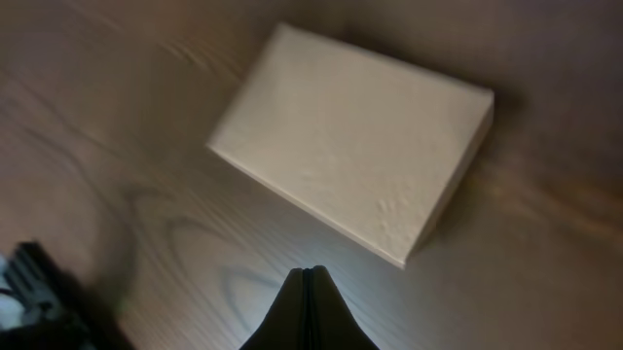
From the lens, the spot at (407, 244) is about 21.5cm away.
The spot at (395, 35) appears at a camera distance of 36.9cm.
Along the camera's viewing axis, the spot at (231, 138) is 28.9cm out.
